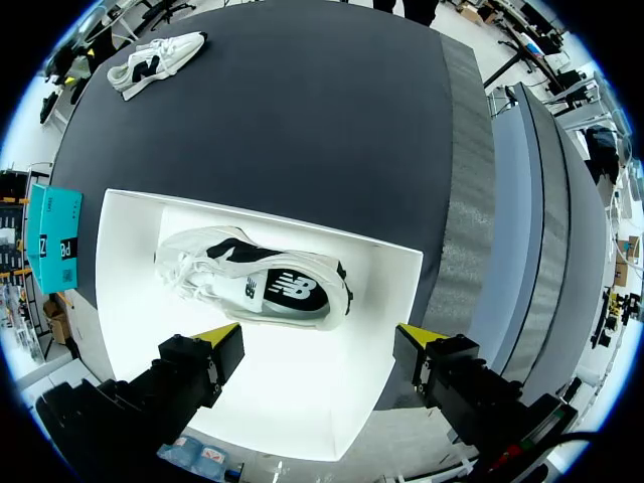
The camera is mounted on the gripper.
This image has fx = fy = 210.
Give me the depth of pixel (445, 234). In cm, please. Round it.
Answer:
Seen from the camera, pixel (445, 234) lies at a depth of 31 centimeters.
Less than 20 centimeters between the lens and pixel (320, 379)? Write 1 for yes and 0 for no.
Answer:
0
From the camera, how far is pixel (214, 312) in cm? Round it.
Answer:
The distance from the camera to pixel (214, 312) is 31 centimeters.
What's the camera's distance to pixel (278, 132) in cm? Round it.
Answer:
From the lens, pixel (278, 132) is about 30 centimeters away.
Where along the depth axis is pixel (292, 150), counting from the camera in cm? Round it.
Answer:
The depth of pixel (292, 150) is 30 centimeters.
